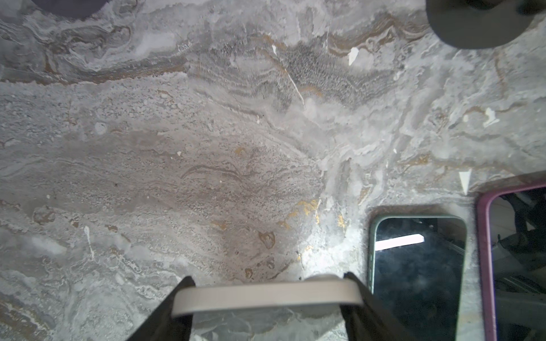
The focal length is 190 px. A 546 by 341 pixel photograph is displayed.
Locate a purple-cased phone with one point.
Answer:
(514, 260)

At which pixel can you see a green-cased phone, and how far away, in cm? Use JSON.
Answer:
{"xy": [416, 265], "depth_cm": 15.7}

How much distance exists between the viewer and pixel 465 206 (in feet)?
0.52

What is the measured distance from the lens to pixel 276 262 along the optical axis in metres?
0.17

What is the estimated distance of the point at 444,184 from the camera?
0.16 meters

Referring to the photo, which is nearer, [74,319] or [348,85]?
[348,85]

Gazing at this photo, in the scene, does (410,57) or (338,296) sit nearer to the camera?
(338,296)

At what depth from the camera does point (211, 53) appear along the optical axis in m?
0.15

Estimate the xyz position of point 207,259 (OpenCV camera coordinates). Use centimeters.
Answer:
(-5.3, 6.9, 17.0)

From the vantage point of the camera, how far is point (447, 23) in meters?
0.15

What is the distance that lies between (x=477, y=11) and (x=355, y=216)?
17.1cm

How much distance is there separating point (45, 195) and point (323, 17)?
0.910 feet

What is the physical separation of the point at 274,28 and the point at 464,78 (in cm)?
15.3

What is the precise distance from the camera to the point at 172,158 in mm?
164

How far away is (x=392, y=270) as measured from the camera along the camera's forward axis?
158 millimetres

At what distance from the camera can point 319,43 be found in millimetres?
152

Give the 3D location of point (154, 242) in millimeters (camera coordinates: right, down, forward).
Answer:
(-101, 55, 171)

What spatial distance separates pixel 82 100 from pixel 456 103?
12.11 inches
